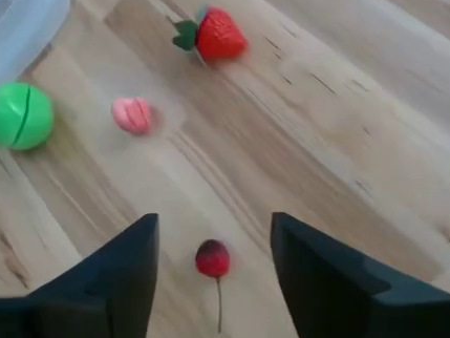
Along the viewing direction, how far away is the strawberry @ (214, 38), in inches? The camera sees the strawberry @ (214, 38) at a depth of 8.7 inches.
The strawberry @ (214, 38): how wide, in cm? From the image, the width of the strawberry @ (214, 38) is estimated at 3.6 centimetres.
